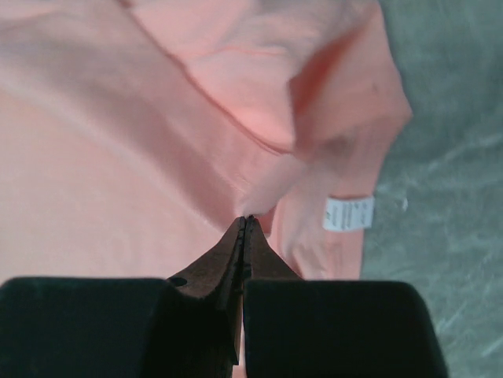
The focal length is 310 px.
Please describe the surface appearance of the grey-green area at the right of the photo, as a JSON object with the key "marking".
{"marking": "mottled with faint pale specks"}

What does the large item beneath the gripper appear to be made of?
It appears to be made of soft woven or knitted fabric.

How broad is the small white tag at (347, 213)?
24 millimeters

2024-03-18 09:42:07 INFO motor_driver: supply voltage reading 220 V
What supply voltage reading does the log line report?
The log line reports a supply voltage reading of 220 V.

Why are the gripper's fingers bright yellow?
They are black, not yellow.

